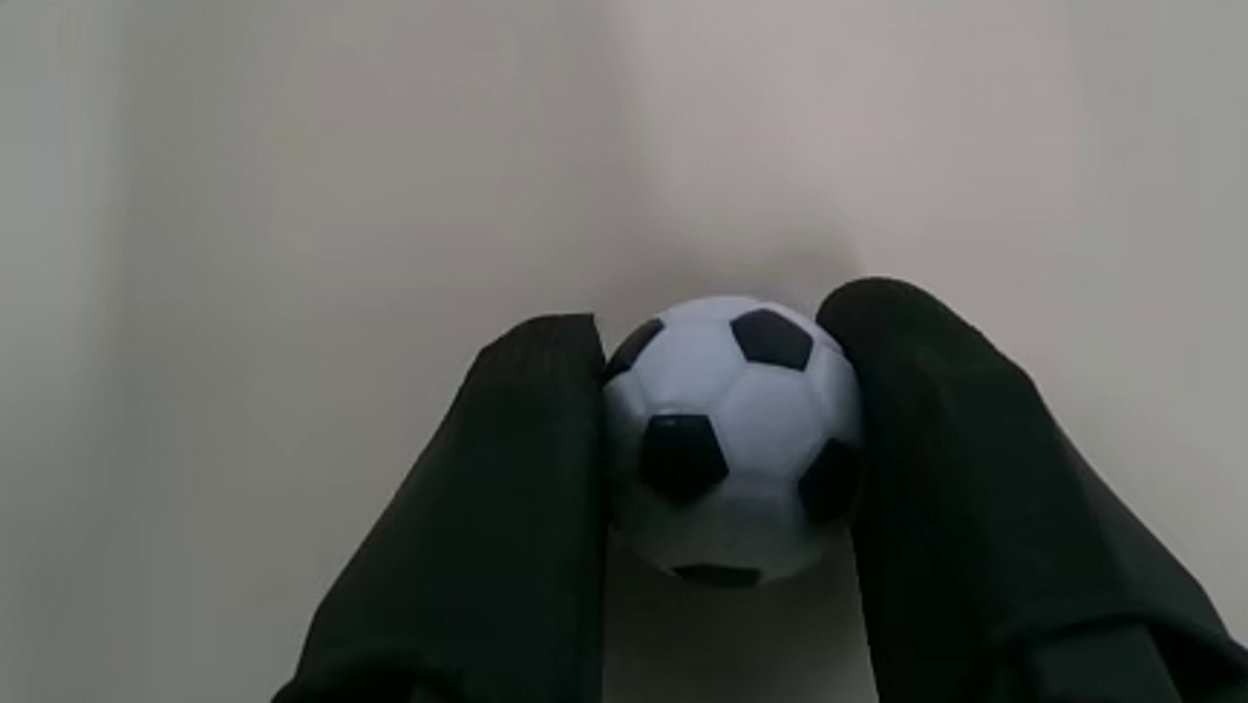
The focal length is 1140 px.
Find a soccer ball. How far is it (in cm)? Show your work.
Pixel: (733, 436)
Edges: (732, 298), (732, 583)
Span in the image = 583 − 298 = 285 px
Real span ≈ 2.1 cm
Distance from the camera = focal length × real span ÷ span in the image = 1140 × 2.1 ÷ 285 = 8.4 cm
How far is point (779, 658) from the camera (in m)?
0.094
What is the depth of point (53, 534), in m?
0.101
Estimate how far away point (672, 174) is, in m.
0.122
